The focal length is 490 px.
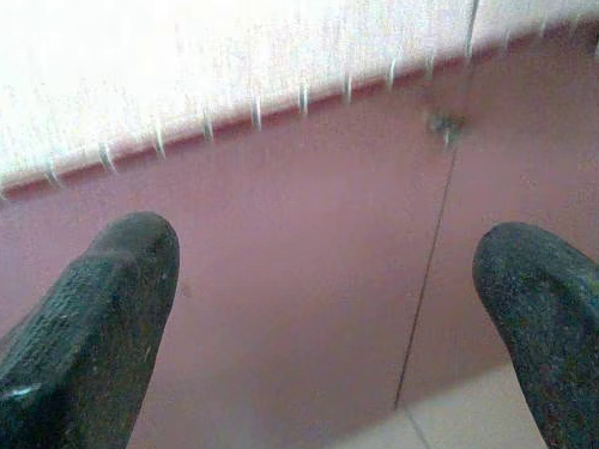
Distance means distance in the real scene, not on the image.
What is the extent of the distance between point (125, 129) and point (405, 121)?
0.625 ft

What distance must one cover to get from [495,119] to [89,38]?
0.928 ft

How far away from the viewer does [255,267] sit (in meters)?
0.360

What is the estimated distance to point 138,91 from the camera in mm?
173

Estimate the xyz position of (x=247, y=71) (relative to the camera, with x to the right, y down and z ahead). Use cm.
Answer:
(-2.0, -5.9, 18.3)

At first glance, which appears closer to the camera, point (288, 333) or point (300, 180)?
point (300, 180)

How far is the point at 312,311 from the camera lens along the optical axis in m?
0.436

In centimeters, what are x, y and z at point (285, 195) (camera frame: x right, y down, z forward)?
(-0.9, -1.9, 31.8)

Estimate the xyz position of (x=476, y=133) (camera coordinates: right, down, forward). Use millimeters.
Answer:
(128, -66, 348)

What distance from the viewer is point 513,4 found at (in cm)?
20.8

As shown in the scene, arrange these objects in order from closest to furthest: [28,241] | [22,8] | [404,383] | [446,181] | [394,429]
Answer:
[22,8] → [28,241] → [446,181] → [404,383] → [394,429]

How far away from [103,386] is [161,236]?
0.033 m

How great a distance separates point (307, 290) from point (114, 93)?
269 millimetres

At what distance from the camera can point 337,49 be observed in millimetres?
191

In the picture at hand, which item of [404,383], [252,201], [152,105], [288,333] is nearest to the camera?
[152,105]

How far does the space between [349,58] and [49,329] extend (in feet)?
0.545

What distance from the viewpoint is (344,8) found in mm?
180

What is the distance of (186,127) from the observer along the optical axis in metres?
0.192

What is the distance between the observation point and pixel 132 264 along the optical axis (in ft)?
0.258

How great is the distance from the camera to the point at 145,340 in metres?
0.082

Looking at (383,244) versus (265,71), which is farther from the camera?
(383,244)

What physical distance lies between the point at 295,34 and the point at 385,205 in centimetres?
20.7
